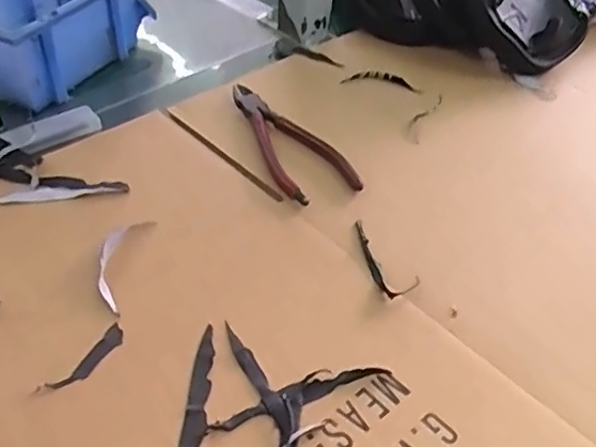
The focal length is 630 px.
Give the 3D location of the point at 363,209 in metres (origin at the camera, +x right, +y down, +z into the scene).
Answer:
(0.047, -0.010, 0.457)

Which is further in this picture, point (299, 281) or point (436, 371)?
point (299, 281)

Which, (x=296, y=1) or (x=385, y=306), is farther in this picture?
(x=296, y=1)

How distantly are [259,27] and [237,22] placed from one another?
2.3 centimetres

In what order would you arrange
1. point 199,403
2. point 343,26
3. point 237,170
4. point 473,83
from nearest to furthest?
point 199,403 < point 237,170 < point 473,83 < point 343,26

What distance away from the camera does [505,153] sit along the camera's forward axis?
0.509 meters

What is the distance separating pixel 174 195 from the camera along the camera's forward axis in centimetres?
45.7

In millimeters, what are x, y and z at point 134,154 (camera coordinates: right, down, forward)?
(-127, -53, 489)

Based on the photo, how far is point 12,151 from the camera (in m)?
0.485

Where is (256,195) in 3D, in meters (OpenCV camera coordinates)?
(-0.030, -0.021, 0.462)

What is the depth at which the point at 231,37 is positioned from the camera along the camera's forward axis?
26.17 inches

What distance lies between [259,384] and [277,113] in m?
0.259

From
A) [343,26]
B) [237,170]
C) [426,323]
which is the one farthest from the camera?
[343,26]

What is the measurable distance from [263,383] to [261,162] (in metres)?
0.203

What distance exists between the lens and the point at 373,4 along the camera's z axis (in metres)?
0.654

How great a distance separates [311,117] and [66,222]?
21.4cm

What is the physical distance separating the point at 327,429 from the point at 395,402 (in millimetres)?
42

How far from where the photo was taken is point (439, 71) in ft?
1.978

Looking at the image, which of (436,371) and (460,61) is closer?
(436,371)

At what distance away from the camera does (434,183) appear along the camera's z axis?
47.6cm

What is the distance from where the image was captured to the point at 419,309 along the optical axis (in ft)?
1.292

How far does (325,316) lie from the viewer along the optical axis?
386 mm

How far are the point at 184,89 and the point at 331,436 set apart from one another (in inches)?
14.49
